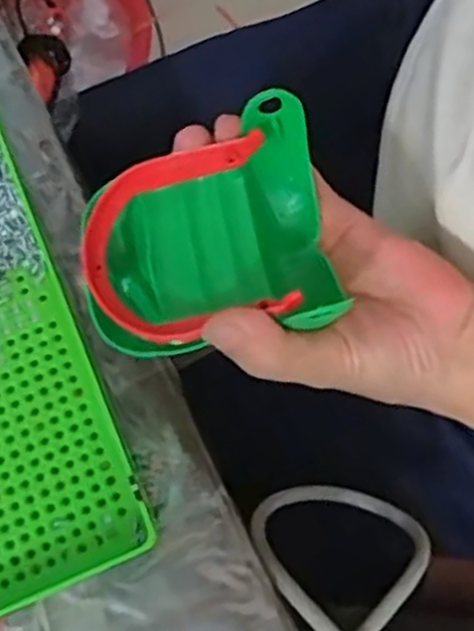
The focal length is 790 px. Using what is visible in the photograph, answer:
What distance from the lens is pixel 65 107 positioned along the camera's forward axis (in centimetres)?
56.2

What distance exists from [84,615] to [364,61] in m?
0.377

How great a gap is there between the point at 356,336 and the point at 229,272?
0.056m

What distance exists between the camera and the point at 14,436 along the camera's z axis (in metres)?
0.362

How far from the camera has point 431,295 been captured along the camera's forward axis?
0.327 metres

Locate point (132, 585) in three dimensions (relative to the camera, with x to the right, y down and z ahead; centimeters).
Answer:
(-4.6, 11.6, 35.4)

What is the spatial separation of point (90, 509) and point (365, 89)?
32.7cm

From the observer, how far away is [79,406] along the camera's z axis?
364 millimetres

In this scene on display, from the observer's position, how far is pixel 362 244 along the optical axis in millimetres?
336

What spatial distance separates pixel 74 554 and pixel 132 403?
7.0 cm

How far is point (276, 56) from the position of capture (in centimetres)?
54.1

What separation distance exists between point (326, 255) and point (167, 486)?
127 mm

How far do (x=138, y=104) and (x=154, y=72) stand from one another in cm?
3.0

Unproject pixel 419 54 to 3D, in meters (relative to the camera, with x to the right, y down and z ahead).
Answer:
(0.104, -0.150, 0.441)

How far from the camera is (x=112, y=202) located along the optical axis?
31.2cm

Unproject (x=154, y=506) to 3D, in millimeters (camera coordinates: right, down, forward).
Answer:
(-37, 84, 361)

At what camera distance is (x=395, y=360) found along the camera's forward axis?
31.3 cm

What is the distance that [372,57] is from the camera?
1.703 feet

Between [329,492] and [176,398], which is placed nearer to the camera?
[176,398]

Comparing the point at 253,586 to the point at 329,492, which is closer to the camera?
the point at 253,586
